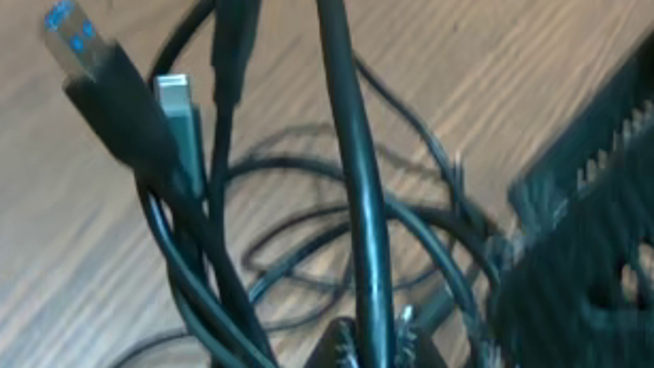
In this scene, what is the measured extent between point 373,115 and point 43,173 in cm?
20.9

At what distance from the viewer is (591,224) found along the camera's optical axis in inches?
4.06

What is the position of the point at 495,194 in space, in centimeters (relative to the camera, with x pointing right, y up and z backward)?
(11.3, -0.7, -45.7)

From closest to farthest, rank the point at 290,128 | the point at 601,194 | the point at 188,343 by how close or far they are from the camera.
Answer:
the point at 601,194 < the point at 188,343 < the point at 290,128

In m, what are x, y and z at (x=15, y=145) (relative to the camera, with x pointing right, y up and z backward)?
(-0.182, 0.024, -0.424)

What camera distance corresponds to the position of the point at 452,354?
0.391 meters

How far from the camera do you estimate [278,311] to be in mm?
392

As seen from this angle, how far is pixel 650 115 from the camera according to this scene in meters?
0.098

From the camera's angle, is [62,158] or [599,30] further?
[599,30]

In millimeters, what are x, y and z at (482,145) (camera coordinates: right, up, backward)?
(110, 27, -480)

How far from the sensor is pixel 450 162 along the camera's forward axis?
18.36 inches

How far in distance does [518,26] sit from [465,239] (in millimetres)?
219

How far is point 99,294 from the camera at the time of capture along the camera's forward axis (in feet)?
1.253

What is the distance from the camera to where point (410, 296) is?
407mm

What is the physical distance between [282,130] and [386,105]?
7.8 cm

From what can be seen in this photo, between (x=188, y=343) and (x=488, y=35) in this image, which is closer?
(x=188, y=343)

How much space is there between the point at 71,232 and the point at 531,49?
365 mm

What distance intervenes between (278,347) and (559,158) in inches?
8.82

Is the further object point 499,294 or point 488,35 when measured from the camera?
point 488,35

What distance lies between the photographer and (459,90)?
505mm

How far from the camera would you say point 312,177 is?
44.3 centimetres

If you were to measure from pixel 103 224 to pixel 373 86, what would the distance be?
0.203 meters

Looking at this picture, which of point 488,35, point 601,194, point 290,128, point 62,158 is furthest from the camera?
point 488,35
